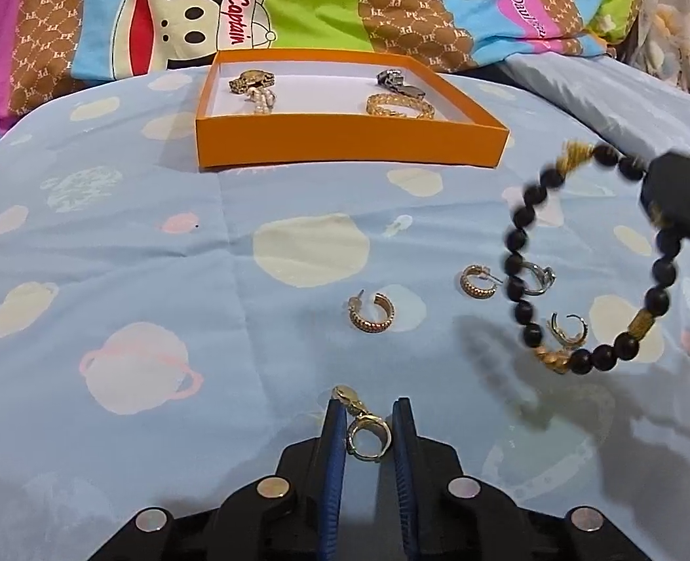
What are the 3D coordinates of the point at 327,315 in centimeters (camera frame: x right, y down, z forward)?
(-0.7, 1.4, 16.0)

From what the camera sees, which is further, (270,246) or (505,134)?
(505,134)

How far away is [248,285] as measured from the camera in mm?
168

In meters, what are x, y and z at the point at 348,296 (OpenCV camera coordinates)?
(0.002, 0.007, 0.168)

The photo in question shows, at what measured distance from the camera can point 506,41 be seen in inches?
20.27

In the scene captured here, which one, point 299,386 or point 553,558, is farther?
point 299,386

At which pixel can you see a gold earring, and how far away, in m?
[366,439], 0.125 m

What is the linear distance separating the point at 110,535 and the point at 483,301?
173 mm

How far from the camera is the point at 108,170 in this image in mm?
227

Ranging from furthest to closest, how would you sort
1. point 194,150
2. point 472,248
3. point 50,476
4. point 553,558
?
point 194,150, point 472,248, point 50,476, point 553,558

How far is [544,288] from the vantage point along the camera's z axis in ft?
0.600

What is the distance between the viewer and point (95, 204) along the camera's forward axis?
20.0 cm

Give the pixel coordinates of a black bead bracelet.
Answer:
(584, 254)

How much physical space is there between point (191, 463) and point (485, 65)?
0.611m

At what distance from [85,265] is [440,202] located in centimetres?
19.4

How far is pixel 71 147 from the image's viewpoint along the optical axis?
0.250m

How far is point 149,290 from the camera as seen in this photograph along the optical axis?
0.526 feet

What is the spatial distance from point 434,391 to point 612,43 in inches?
46.28

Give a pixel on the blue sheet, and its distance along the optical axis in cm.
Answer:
(106, 274), 16.4 cm

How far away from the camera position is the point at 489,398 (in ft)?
0.455
